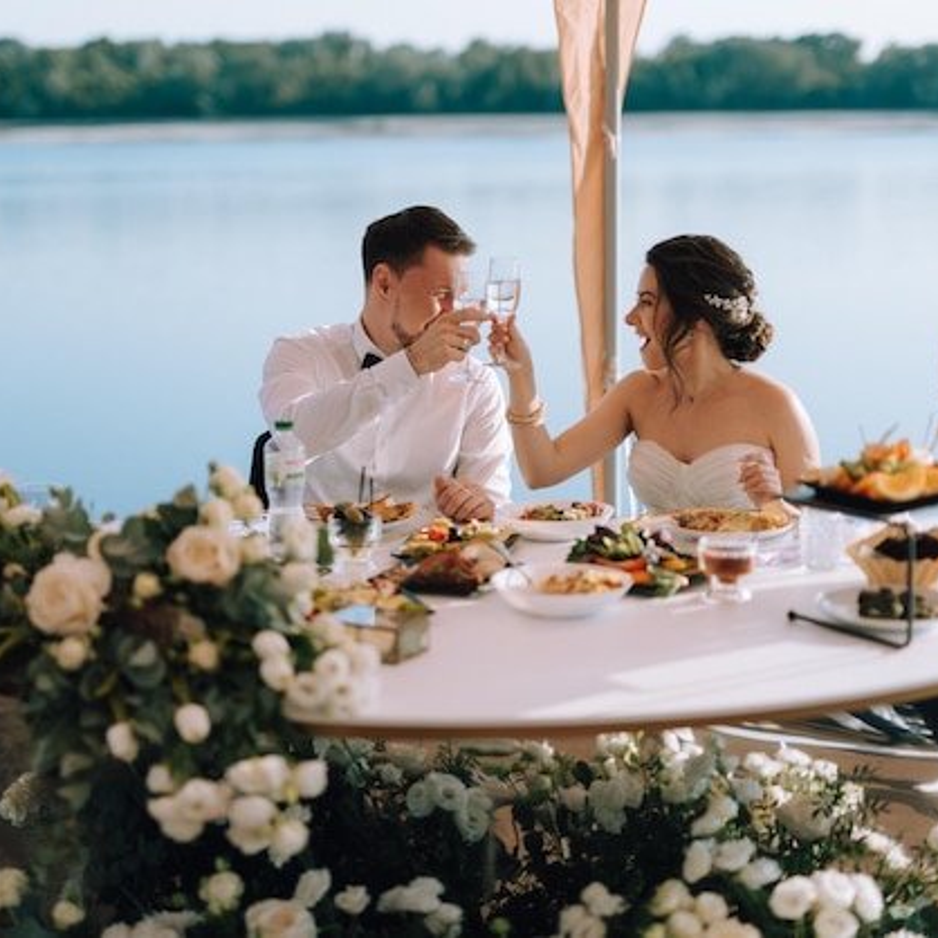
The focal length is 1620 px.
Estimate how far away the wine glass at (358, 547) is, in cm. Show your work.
Endpoints: (351, 503), (351, 581)
Physical size ≈ 12.3 cm
Apparent size = 581 − 503 = 78 px
Distance = focal length × physical size ÷ apparent size = 1620 × 12.3 ÷ 78 = 255.5 cm
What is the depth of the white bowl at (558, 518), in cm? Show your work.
Endpoints: (502, 519), (611, 519)
Physical size ≈ 18.1 cm
Apparent size = 611 − 502 = 109 px
Distance = focal length × physical size ÷ apparent size = 1620 × 18.1 ÷ 109 = 269.0 cm
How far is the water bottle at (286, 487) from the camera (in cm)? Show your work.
Endpoints: (277, 422), (284, 549)
Physical size ≈ 19.8 cm
Apparent size = √((284 − 277)² + (549 − 422)²) = 127 px
Distance = focal length × physical size ÷ apparent size = 1620 × 19.8 ÷ 127 = 252.6 cm
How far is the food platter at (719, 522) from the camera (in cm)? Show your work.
Endpoints: (661, 532), (795, 516)
Physical size ≈ 21.6 cm
Apparent size = √((795 − 661)² + (532 − 516)²) = 135 px
Distance = focal length × physical size ÷ apparent size = 1620 × 21.6 ÷ 135 = 259.2 cm
